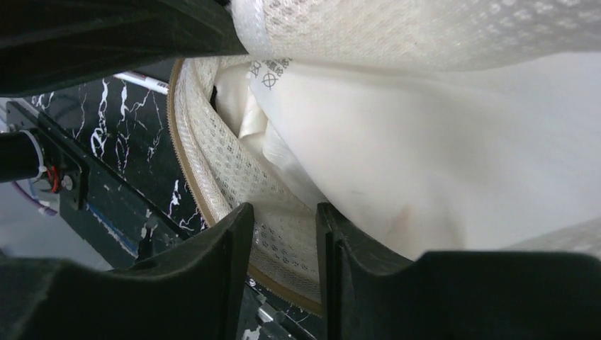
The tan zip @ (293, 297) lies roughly 1.6 in from the fingertips.
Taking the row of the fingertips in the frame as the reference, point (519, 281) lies below it.
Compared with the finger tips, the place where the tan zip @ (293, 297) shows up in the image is lower.
